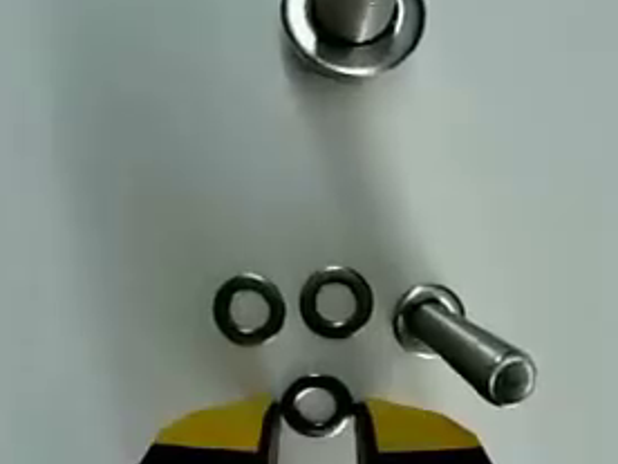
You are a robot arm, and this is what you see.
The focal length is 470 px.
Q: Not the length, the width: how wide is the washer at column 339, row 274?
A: About 0.020m.
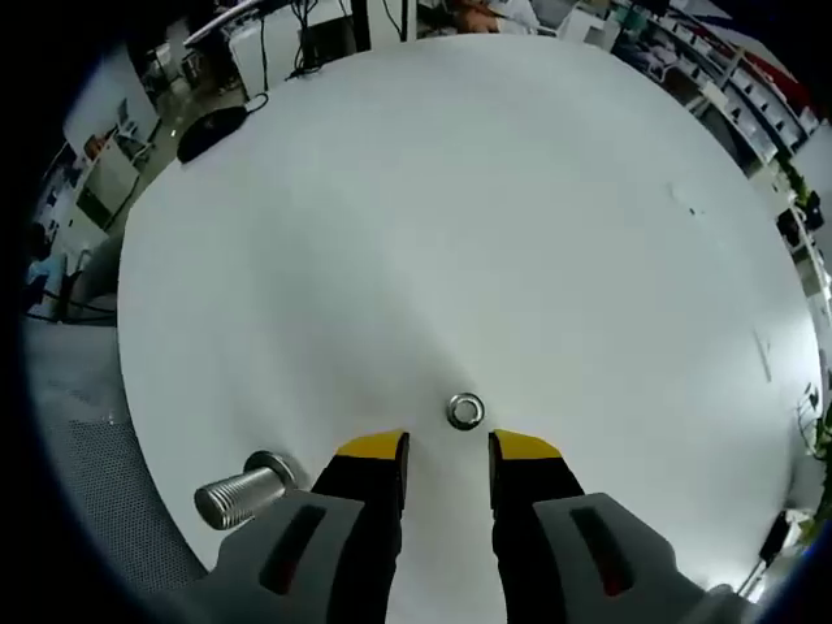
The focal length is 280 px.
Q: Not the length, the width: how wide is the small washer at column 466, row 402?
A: About 0.020m.
